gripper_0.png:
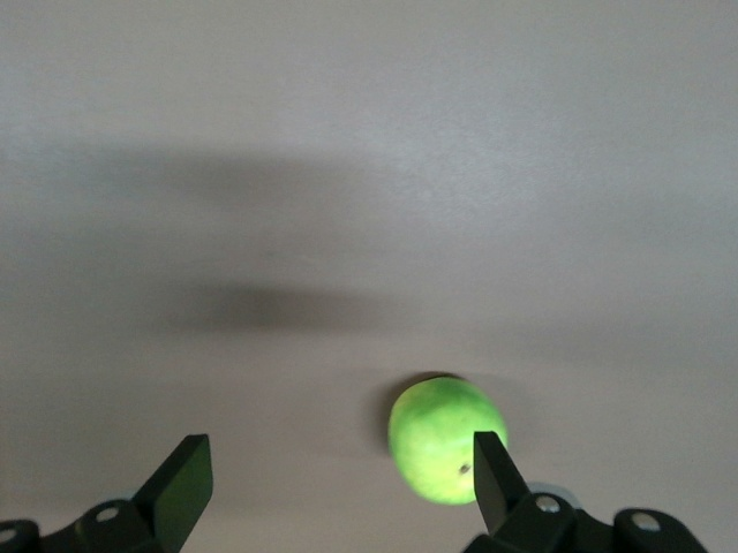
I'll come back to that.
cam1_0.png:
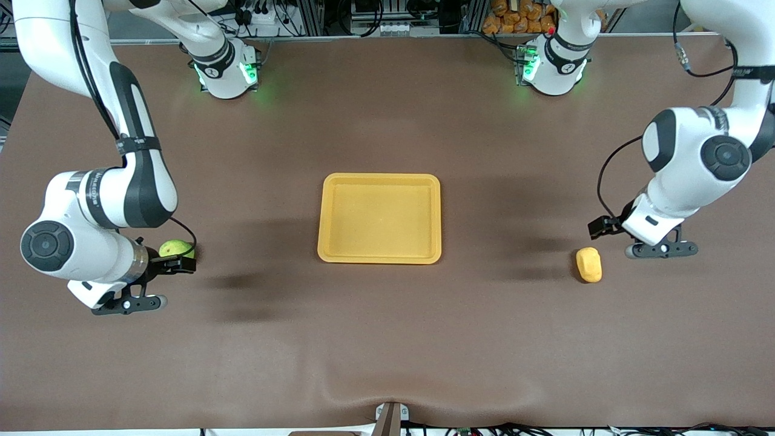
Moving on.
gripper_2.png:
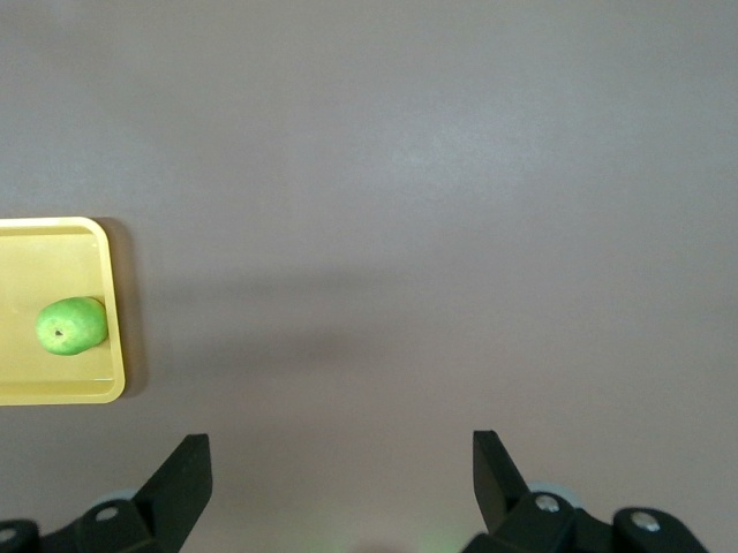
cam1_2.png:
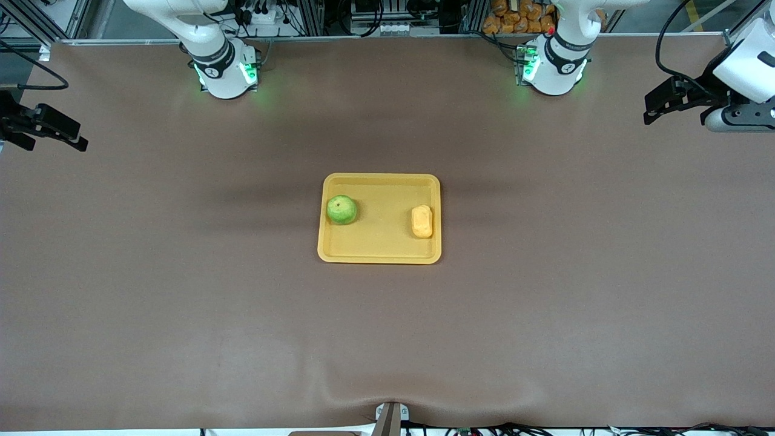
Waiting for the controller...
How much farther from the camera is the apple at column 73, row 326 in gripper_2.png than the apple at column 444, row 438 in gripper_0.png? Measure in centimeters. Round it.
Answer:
29 cm
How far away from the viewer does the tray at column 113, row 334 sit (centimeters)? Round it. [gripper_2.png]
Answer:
around 61 cm
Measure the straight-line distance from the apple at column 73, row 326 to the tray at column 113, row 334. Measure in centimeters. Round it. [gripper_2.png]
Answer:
around 5 cm
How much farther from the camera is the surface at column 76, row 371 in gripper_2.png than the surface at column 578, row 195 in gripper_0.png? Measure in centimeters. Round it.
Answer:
34 cm
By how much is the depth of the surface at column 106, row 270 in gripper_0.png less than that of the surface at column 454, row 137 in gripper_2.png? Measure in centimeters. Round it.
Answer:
28 cm
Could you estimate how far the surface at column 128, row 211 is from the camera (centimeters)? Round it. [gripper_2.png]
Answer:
around 61 cm
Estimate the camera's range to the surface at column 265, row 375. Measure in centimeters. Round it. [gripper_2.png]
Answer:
around 65 cm
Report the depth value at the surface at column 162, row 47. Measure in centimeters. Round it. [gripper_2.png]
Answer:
around 58 cm
